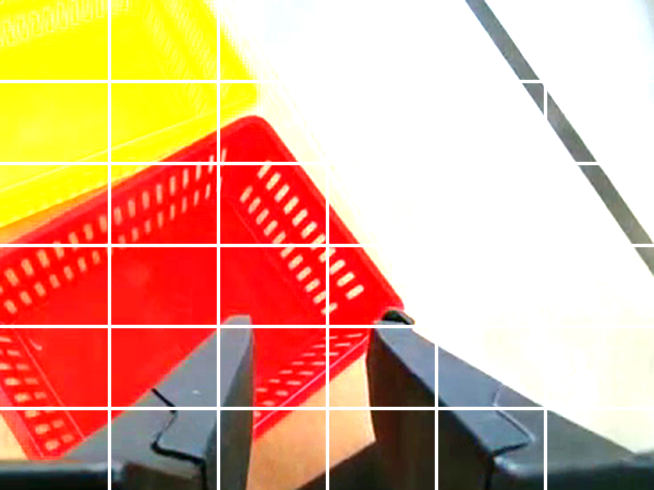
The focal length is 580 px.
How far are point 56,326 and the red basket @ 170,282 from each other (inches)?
2.3in
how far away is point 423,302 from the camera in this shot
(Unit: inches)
56.8in
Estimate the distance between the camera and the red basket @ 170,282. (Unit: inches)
11.1in
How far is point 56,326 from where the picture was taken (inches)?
10.1in
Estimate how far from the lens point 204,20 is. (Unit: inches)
10.7in
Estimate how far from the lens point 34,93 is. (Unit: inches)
11.2in
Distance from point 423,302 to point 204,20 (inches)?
48.4in
